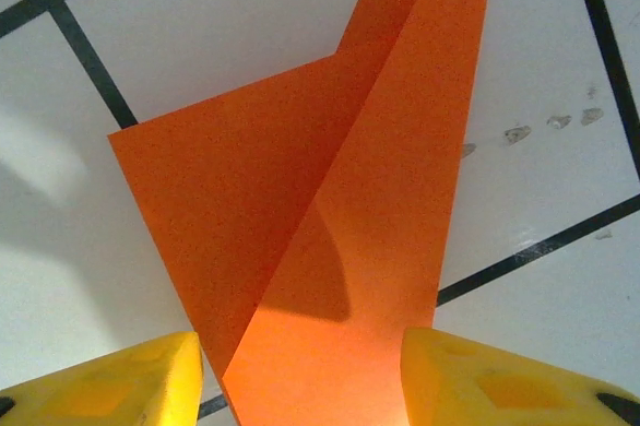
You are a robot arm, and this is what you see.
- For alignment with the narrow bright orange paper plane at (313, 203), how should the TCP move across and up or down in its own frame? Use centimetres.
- 0.3 cm to the right, 3.1 cm up.
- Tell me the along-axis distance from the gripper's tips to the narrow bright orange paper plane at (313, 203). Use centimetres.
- Approximately 1.2 cm.
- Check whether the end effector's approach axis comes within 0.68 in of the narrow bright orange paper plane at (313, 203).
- No
